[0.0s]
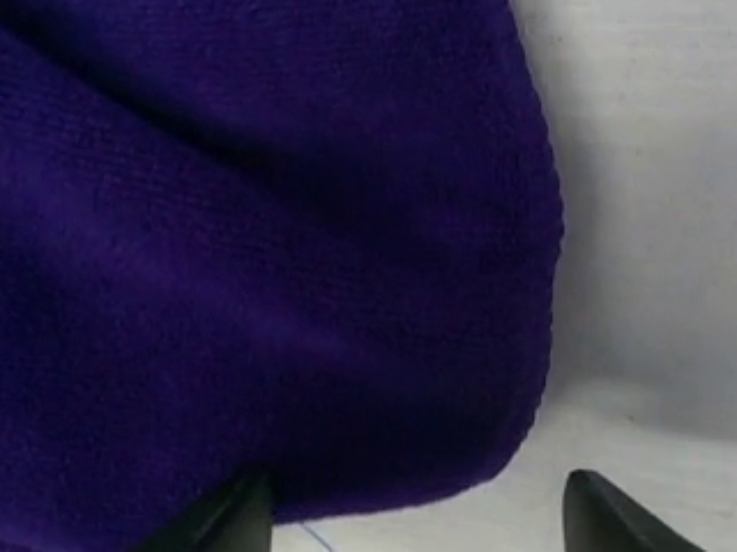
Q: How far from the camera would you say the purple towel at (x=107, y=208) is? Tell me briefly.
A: I'd estimate 13.1 cm.
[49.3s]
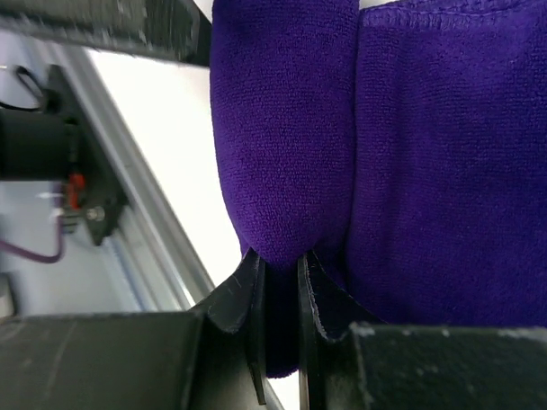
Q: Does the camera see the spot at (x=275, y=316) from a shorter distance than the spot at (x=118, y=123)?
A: Yes
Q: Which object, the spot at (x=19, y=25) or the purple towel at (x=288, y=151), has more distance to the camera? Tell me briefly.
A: The purple towel at (x=288, y=151) is further.
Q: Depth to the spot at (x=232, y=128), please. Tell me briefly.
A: Its depth is about 12.5 cm.
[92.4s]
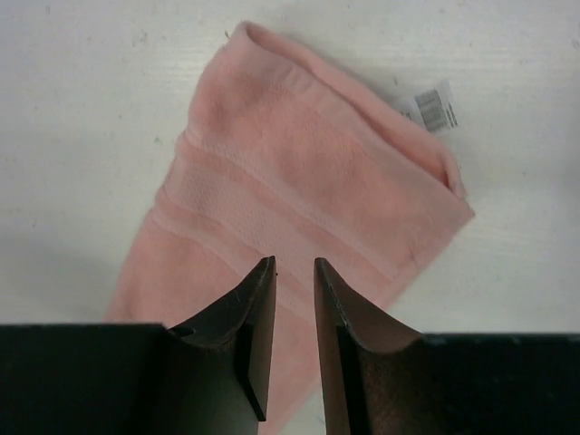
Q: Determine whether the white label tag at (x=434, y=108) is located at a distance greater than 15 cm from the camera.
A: Yes
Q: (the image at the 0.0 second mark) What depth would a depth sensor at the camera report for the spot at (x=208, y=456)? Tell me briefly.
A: Estimated at 14.1 cm.
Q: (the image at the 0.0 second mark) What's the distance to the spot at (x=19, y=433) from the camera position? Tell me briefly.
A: The spot at (x=19, y=433) sits about 13.8 cm away.
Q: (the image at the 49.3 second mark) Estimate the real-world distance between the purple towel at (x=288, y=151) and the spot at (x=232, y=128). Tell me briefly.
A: 2.1 cm or so.
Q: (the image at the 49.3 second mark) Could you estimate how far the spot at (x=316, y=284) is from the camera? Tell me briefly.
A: Close to 9.8 cm.
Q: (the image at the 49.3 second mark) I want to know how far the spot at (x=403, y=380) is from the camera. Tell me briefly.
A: That's 2.9 cm.
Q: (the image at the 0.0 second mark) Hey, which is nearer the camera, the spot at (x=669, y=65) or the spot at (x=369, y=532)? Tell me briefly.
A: It's the spot at (x=669, y=65).
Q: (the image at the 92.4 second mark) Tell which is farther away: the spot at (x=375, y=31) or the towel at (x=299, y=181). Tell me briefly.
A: The towel at (x=299, y=181) lies farther out.
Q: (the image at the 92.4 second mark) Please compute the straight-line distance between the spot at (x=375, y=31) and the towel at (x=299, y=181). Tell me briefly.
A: Looks like 10.0 cm.
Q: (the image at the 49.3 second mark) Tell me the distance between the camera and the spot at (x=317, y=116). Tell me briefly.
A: The spot at (x=317, y=116) sits about 12.5 cm away.
